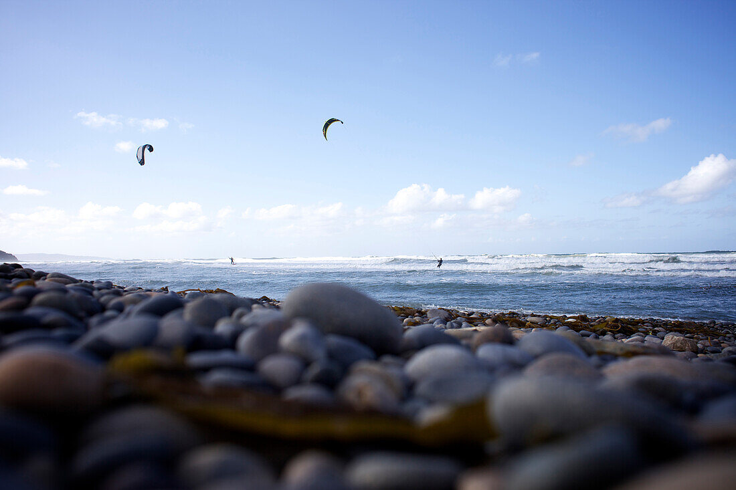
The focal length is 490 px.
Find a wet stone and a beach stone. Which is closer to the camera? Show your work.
Wet stone: pixel (346, 314), depth ≈ 76.8 cm
Beach stone: pixel (576, 412), depth ≈ 39.8 cm
Compare the depths: 39.8 < 76.8
Answer: beach stone
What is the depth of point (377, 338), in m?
0.757
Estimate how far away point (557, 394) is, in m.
0.411
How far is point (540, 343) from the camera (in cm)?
75.0
